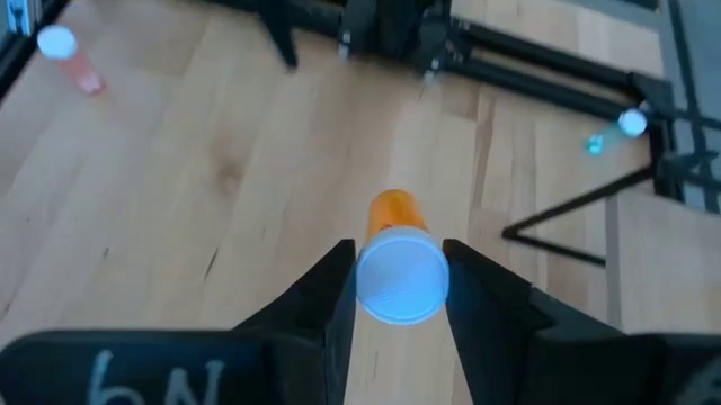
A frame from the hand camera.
Please report the distance between the lens and pixel (184, 318). A rough figure will do. Reply in plain English.
=> About 30 cm from the camera.
What's the camera depth reading for pixel (472, 140)? A rough figure will do. Reply in plain English.
=> Maybe 42 cm.
Say the depth of pixel (81, 207). A rough figure will do. Reply in plain English.
=> About 32 cm from the camera.
How far away does pixel (571, 172) sit from the point where this was shot? A rough figure will do. Reply in plain English.
=> Depth: 43 cm.
Give me the range from the camera to pixel (667, 215). A rough figure will do. Reply in plain English.
=> Somewhere near 25 cm.
Of the two, pixel (115, 113) and pixel (407, 276), which is closest to the camera? Reply in plain English.
=> Pixel (407, 276) is nearer the lens.
